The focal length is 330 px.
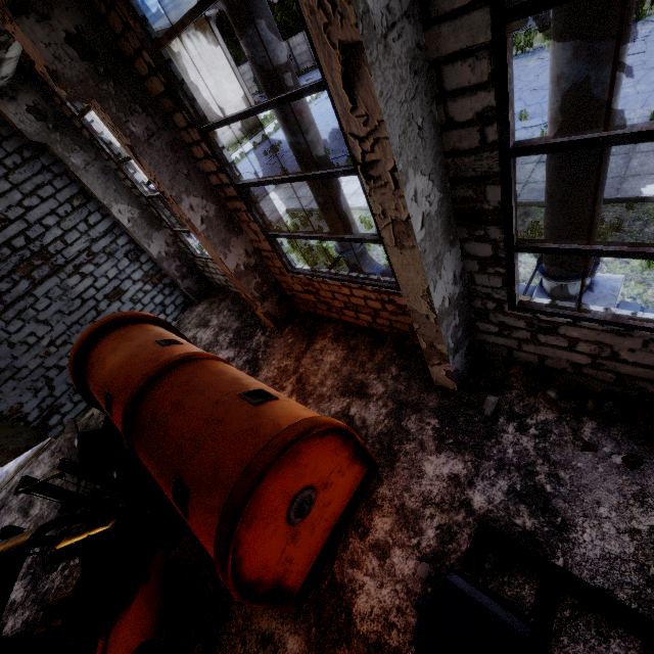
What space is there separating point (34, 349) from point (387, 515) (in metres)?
9.55

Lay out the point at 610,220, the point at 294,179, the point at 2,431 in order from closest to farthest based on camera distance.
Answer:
1. the point at 294,179
2. the point at 610,220
3. the point at 2,431

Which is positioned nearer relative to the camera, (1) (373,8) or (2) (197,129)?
(1) (373,8)

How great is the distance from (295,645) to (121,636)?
7.37 feet

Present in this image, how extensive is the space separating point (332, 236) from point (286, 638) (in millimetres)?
5614

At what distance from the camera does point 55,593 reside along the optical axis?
234 inches

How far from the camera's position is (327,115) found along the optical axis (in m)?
22.7

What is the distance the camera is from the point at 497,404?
477cm

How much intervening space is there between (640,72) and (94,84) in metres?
14.8

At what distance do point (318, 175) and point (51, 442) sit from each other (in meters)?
10.5

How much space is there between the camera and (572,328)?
3.95 m

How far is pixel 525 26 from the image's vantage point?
17672mm

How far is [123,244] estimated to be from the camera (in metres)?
9.44

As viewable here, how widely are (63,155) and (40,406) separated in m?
6.49

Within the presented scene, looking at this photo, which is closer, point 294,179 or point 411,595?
point 411,595

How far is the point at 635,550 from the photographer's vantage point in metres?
3.37

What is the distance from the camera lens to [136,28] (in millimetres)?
4383

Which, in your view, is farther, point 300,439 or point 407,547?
point 407,547

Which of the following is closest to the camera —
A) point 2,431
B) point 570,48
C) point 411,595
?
point 570,48

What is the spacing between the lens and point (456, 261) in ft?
13.1

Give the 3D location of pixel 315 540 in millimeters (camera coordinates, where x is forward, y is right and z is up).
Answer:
(4367, -157, -2845)

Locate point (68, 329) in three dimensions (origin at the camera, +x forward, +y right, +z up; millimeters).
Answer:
(8945, -7058, -70)

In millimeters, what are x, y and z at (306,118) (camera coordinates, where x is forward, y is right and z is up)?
(5383, -345, 3440)
